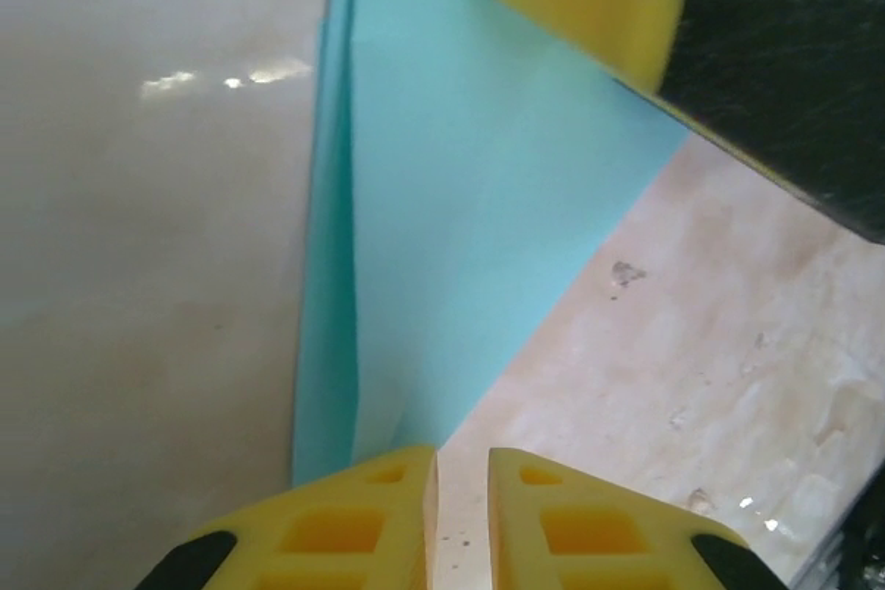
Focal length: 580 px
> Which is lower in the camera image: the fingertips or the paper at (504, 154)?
The fingertips
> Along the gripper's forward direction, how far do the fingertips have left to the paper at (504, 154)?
1.2 in
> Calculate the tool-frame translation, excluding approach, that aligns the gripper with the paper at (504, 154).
0.3 in to the right and 1.7 in up
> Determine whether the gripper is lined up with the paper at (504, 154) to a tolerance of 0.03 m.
No
